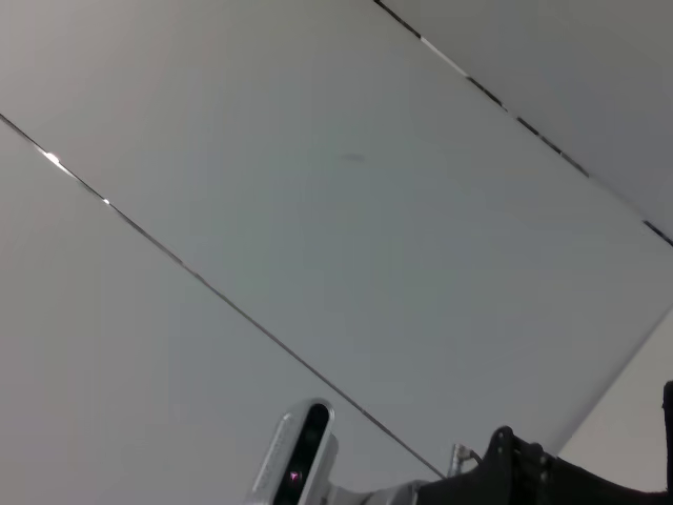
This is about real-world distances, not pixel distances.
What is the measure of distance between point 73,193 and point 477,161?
503mm

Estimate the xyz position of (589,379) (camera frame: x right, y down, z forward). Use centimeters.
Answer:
(30.5, 15.5, 79.6)

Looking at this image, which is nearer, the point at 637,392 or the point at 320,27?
the point at 637,392

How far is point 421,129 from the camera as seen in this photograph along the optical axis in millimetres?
805

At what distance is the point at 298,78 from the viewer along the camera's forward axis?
80.4 centimetres

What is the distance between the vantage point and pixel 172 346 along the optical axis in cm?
78.2

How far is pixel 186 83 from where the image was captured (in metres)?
0.80

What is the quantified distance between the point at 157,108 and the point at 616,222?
59.1cm

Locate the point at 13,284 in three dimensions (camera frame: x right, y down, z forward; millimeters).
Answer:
(-400, 37, 779)

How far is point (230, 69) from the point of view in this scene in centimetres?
80.1

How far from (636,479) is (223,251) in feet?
1.67

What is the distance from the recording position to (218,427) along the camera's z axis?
2.559 feet

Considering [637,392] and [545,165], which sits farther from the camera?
[545,165]

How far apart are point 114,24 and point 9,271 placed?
330mm

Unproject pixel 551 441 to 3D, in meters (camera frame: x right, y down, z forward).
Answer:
(0.256, 0.231, 0.791)

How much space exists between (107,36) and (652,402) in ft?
2.49

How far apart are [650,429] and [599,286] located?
0.685 ft

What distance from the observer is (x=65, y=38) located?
0.80 m

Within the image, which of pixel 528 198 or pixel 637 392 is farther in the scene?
pixel 528 198

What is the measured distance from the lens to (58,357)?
776 mm

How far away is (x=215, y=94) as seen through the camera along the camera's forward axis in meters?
0.80
